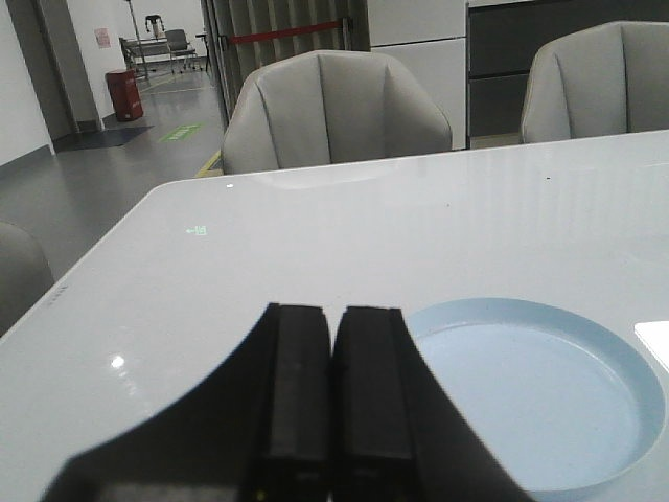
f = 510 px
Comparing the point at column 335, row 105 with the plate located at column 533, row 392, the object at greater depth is the point at column 335, row 105.
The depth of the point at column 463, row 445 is 0.07m.
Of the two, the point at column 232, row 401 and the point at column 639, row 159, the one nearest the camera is the point at column 232, row 401.
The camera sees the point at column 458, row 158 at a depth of 0.85m.
